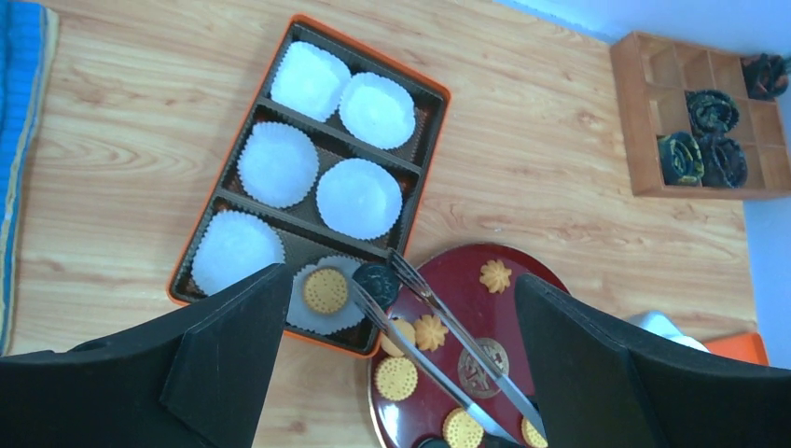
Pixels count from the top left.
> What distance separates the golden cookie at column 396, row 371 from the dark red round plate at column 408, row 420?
about 57 millimetres
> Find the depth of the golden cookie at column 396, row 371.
about 439 millimetres
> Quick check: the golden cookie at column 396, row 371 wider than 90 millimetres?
no
